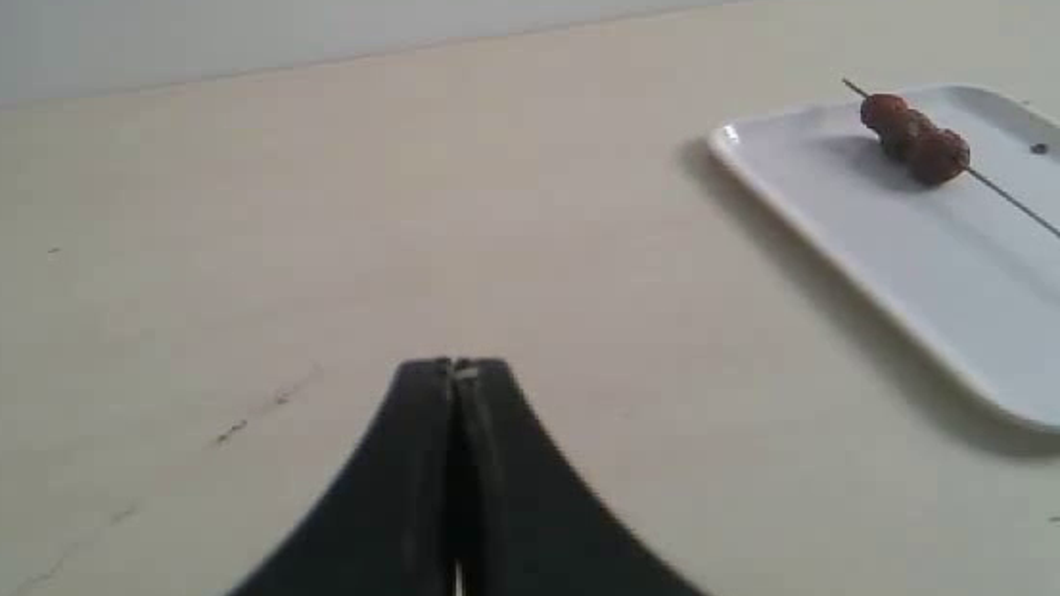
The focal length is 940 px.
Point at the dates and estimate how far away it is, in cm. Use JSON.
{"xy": [917, 137], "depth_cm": 51.6}
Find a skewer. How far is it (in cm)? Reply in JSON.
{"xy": [1009, 198], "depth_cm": 47.1}
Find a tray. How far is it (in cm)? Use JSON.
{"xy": [909, 252], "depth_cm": 44.4}
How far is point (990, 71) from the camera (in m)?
0.640
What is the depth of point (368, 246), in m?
0.482
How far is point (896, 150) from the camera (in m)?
0.526
